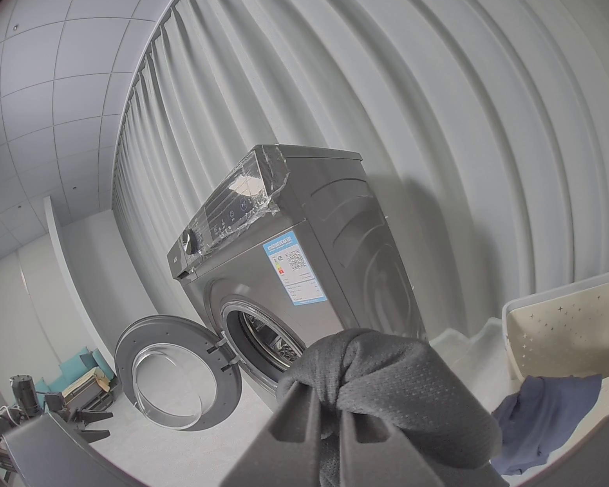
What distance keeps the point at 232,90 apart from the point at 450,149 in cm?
102.0

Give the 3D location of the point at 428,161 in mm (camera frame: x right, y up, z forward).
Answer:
(384, 267, 552)

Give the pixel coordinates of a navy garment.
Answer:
(544, 418)

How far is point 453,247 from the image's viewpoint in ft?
1.90

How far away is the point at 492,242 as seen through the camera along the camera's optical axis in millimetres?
550

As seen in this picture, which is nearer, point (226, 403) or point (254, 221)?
point (254, 221)

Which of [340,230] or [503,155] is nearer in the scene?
[340,230]

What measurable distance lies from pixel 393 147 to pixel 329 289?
61.3 centimetres

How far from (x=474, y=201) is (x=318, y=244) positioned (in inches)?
25.81

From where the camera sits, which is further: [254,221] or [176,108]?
[176,108]

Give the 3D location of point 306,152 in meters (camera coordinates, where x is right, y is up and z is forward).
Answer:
(0.001, 0.159, 0.343)

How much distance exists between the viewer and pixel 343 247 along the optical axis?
33.9 cm

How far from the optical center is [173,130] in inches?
47.55

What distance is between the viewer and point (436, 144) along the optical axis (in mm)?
558

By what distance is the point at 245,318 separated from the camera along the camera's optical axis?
623 millimetres

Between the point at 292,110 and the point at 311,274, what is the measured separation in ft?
2.55

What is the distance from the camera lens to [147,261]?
262.9 cm

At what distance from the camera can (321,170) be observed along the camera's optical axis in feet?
1.20
